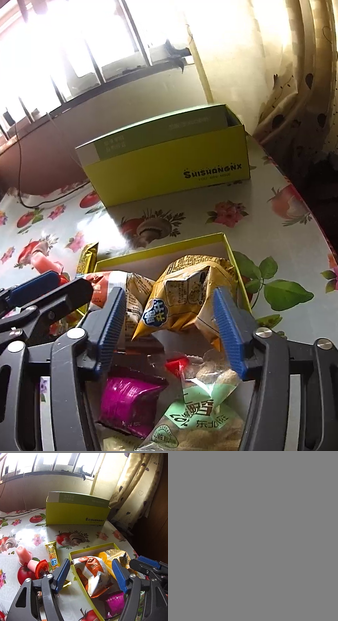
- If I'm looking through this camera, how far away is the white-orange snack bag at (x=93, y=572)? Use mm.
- Around 136 millimeters.
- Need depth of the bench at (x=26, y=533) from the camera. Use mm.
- Roughly 232 millimeters.
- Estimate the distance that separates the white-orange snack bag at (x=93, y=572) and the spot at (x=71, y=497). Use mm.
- Straight line: 238 millimeters.
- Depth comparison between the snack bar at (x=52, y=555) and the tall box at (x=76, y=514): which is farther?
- The tall box is more distant.
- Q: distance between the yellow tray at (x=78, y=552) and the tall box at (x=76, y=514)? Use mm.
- Around 166 millimeters.
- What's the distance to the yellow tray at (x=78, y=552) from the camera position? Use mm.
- About 193 millimeters.
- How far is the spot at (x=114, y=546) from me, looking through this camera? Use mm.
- It's 243 millimeters away.
